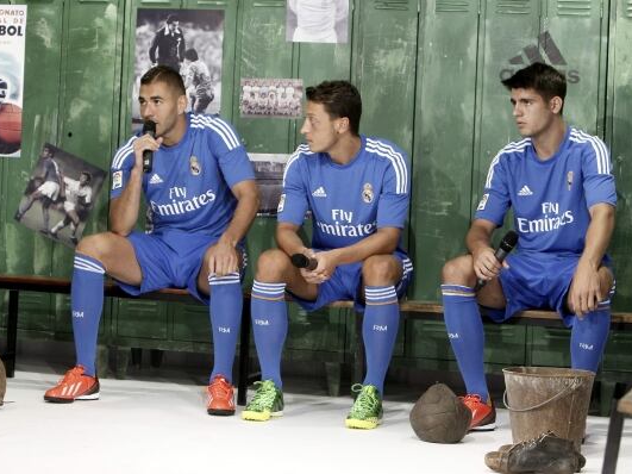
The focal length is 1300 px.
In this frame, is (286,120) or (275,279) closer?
(275,279)

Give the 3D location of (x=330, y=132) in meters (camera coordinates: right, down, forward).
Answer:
(0.05, -0.38, 4.70)

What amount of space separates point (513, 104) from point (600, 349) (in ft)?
3.49

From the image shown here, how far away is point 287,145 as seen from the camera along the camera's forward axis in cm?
549

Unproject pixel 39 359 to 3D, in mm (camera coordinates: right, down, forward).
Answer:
(-1265, 559, 5981)

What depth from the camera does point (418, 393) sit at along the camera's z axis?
5461mm

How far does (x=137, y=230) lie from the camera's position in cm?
566

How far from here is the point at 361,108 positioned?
485cm

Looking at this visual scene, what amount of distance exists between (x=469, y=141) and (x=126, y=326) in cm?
167

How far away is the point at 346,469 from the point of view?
353 centimetres

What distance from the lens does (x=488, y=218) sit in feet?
15.5

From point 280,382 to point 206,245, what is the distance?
64 centimetres

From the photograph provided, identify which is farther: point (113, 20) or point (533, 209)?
point (113, 20)

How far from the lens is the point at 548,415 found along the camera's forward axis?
12.4 ft

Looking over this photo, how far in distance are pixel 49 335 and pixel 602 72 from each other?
2618 mm

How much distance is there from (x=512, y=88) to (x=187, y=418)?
5.31 ft

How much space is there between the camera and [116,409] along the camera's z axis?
14.8 feet

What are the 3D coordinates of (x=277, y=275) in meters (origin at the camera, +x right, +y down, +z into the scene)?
(-0.13, 0.13, 4.54)

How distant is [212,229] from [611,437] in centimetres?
276

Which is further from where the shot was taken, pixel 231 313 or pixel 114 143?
pixel 114 143

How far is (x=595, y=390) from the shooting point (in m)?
5.19
